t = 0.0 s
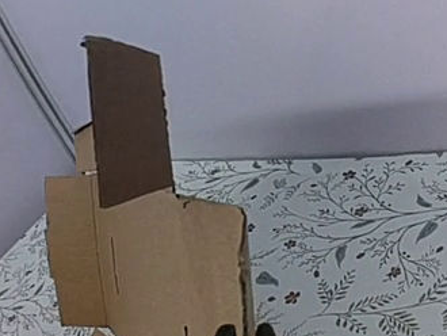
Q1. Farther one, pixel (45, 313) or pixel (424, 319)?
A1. Pixel (45, 313), by depth.

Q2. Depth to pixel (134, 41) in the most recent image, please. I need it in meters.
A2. 0.689 m from the camera.

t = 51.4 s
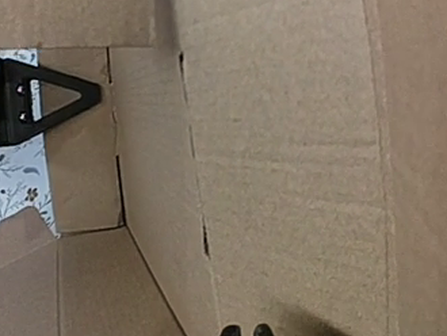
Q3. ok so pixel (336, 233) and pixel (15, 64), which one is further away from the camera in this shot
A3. Pixel (15, 64) is deeper.

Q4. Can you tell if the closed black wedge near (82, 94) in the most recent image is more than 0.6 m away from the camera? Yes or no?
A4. No.

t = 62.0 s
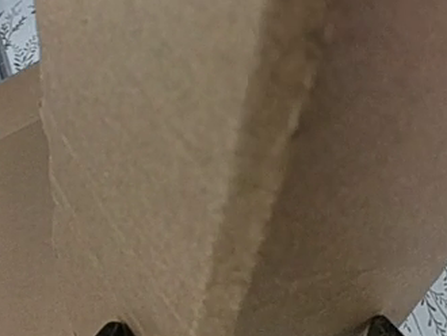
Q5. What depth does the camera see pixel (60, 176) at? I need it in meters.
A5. Its depth is about 0.099 m.

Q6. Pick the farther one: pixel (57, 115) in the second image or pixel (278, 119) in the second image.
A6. Pixel (57, 115) in the second image is farther.

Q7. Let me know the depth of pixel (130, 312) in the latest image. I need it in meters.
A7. The camera is 0.088 m from pixel (130, 312) in the latest image.

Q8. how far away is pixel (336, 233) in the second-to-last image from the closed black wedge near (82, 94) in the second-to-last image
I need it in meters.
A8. Approximately 0.297 m.

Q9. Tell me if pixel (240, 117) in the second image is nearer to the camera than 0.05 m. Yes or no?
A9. No.

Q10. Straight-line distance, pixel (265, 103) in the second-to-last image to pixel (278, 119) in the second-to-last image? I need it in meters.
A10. Around 0.006 m.

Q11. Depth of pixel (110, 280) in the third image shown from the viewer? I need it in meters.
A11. It's about 0.092 m away.

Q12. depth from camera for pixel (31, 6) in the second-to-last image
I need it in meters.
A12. 0.112 m, roughly.

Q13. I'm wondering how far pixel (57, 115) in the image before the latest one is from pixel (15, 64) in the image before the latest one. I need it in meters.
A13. approx 0.051 m

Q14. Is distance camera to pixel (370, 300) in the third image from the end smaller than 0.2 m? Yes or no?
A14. No.

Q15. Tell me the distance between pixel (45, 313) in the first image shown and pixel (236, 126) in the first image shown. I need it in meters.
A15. Around 0.402 m, point to point.

